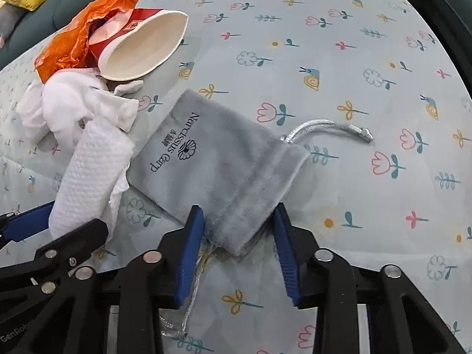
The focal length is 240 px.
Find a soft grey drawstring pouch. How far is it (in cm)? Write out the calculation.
Pixel: (208, 157)
Opposite edges: (181, 221), (245, 118)
Span in the image = sqrt((245 - 181)^2 + (221 - 118)^2) = 121 px
True span ≈ 7.4 cm
Depth = focal length * true span / span in the image = 240 * 7.4 / 121 = 14.7 cm
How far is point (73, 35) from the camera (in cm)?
14.6
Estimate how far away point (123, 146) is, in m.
0.136
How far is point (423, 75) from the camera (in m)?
0.141
